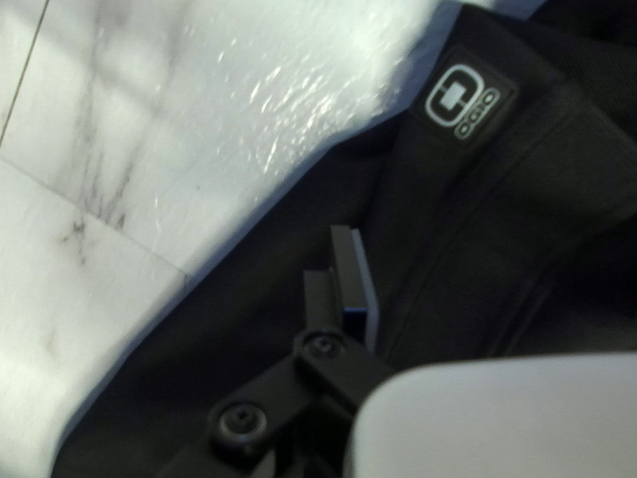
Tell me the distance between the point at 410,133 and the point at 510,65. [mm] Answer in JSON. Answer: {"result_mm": 31}
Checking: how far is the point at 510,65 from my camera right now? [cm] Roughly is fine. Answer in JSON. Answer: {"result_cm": 14}
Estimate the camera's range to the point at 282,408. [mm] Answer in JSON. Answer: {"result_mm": 94}
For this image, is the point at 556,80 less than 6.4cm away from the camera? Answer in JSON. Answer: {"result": false}
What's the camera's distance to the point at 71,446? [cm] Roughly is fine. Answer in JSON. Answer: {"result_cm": 29}
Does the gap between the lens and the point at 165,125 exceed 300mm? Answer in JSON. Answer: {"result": false}
